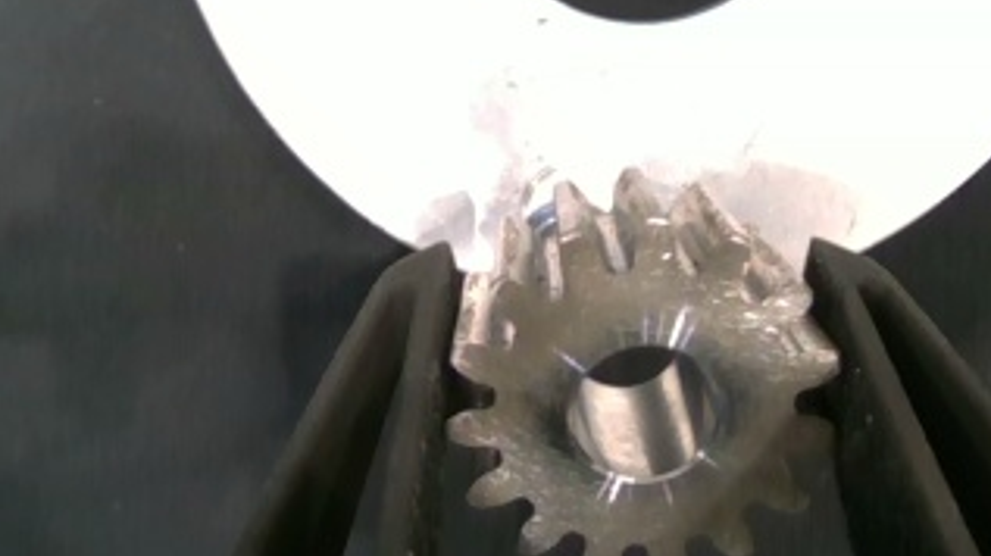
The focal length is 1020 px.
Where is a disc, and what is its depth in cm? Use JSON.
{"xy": [826, 98], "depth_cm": 14.9}
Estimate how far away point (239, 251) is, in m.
0.169
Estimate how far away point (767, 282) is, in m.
0.103
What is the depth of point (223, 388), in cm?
17.9
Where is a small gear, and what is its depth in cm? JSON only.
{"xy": [639, 338], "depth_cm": 10.3}
